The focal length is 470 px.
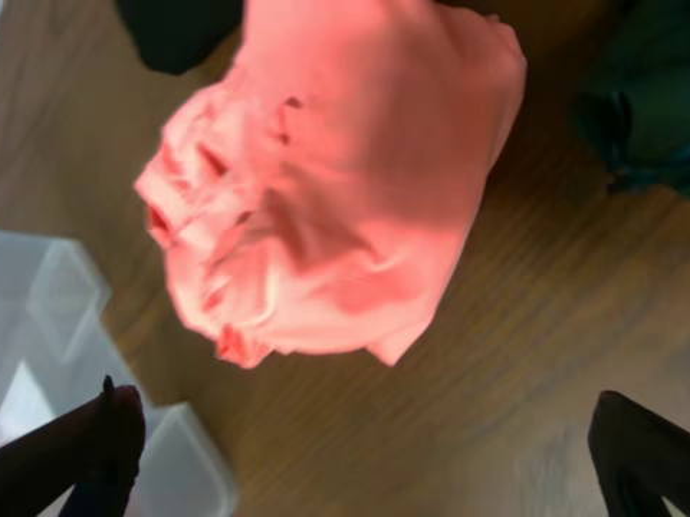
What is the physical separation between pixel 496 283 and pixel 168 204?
18.3 centimetres

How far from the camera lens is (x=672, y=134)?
0.417 feet

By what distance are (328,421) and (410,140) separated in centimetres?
14.8

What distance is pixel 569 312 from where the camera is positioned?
0.178 metres

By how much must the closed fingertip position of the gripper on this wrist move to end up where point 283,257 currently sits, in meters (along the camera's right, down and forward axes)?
(-0.028, -0.035, 0.088)

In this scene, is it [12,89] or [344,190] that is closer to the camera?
[344,190]

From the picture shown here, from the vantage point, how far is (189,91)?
0.293 m

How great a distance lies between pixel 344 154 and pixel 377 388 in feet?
0.367

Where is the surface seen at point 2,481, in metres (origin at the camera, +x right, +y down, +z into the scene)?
(-0.045, 0.029, 0.063)

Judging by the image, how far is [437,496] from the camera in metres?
0.209

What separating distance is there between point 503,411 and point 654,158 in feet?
0.375

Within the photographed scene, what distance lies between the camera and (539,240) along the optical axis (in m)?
0.185

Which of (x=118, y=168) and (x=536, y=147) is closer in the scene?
(x=536, y=147)

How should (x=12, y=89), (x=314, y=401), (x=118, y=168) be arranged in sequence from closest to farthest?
(x=314, y=401) < (x=118, y=168) < (x=12, y=89)

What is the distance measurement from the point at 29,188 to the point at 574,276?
42.1cm

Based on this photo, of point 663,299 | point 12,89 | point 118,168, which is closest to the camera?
point 663,299

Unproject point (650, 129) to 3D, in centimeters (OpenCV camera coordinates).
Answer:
(8.7, -3.7, 12.8)

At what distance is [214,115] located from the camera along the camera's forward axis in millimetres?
240

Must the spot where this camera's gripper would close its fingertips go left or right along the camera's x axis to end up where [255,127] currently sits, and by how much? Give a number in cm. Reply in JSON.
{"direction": "left", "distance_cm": 4.5}

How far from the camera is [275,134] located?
8.13 inches

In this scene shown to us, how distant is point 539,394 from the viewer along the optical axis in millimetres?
185

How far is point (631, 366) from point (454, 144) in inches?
4.17

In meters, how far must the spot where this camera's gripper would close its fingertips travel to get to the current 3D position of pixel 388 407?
0.133

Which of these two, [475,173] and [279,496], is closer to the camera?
[475,173]

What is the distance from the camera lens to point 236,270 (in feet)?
0.606

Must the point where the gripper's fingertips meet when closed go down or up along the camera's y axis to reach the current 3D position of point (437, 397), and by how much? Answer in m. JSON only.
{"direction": "down", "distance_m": 0.028}

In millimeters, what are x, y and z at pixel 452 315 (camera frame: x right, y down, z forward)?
(48, 25, 204)
